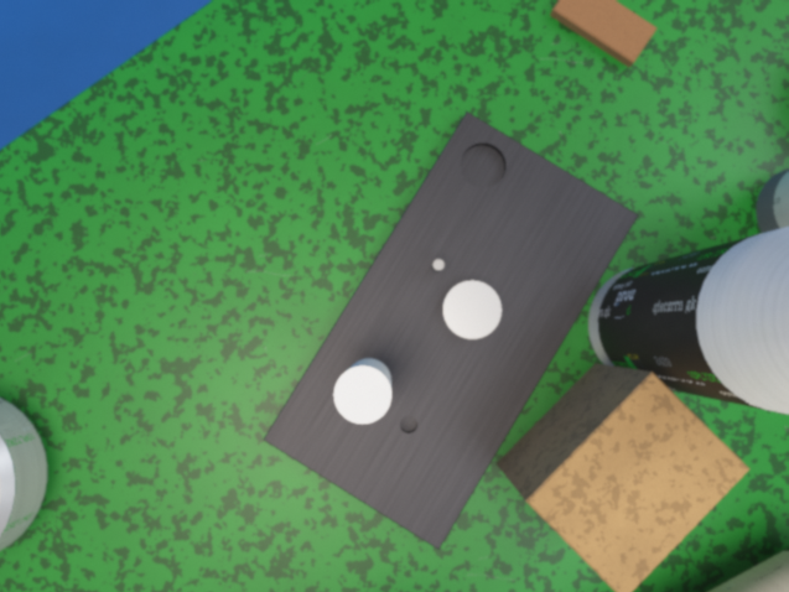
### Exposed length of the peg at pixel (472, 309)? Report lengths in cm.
0.7 centimeters

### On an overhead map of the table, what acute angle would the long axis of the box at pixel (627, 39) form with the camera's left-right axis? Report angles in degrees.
34 degrees

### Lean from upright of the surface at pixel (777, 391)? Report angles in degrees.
25 degrees

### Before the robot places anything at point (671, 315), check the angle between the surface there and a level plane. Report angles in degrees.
90 degrees

